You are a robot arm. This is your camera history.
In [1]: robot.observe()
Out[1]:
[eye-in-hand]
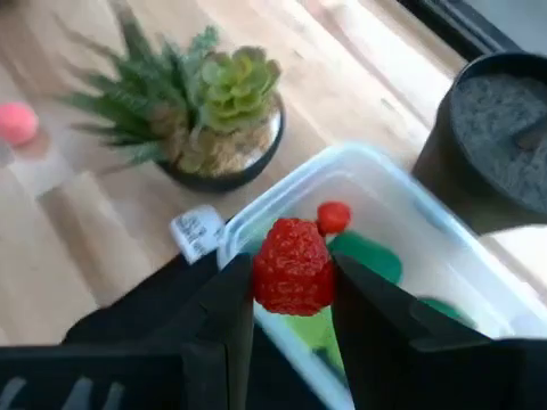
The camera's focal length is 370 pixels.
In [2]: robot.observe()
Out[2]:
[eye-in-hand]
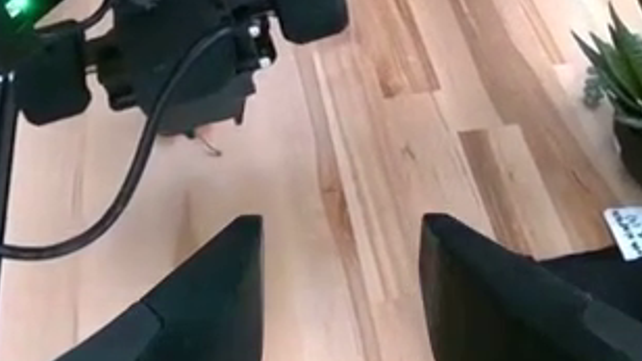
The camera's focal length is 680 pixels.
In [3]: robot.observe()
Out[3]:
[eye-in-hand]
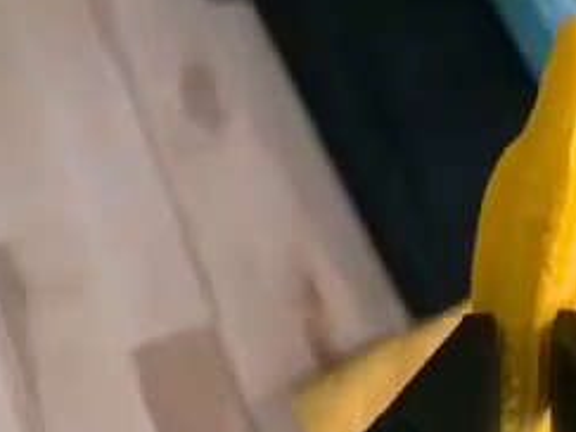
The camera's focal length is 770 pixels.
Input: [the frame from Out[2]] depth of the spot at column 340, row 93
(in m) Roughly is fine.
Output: 0.50 m
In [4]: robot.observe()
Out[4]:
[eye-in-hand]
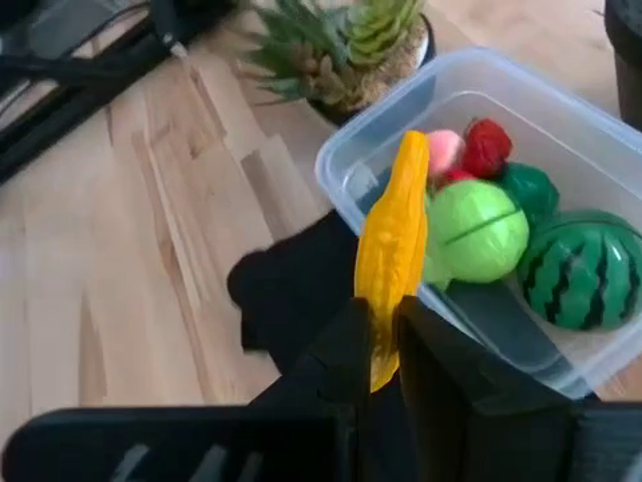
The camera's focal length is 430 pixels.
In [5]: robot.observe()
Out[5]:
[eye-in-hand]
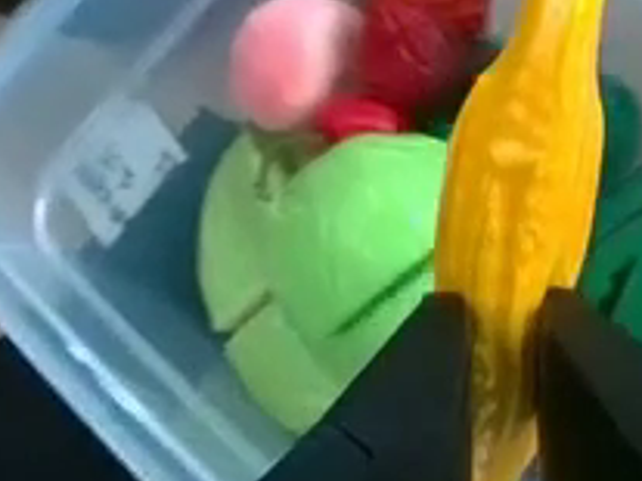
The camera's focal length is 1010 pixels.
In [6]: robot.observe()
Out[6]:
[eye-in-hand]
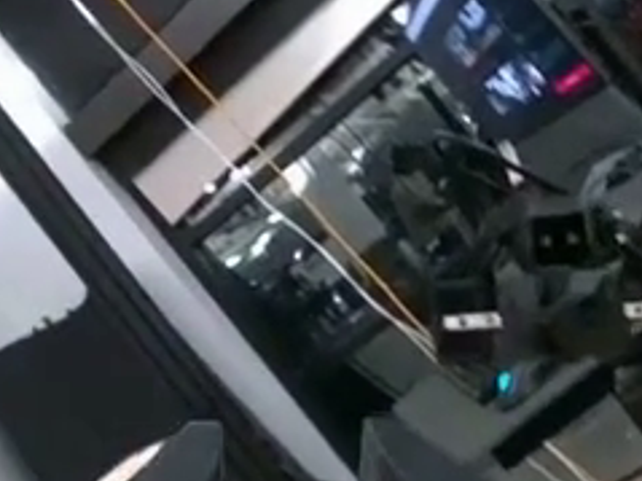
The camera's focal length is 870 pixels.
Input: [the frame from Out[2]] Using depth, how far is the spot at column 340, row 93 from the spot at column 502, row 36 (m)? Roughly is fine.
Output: 0.14 m
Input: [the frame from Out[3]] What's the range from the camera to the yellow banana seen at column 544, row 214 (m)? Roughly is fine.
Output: 0.10 m
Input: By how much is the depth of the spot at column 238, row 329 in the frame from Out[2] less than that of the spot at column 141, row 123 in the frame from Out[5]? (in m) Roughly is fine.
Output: 0.14 m
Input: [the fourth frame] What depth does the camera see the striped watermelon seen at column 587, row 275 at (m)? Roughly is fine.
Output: 0.19 m
